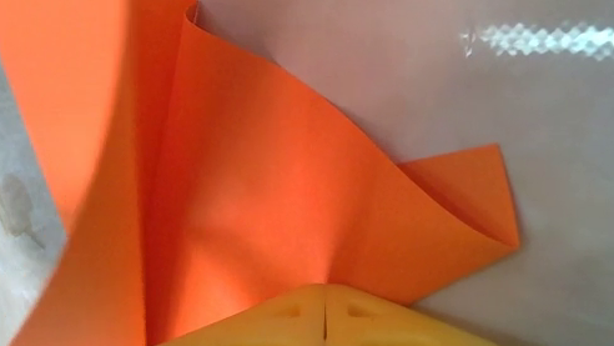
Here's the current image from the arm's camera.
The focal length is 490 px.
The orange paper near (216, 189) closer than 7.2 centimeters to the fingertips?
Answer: Yes
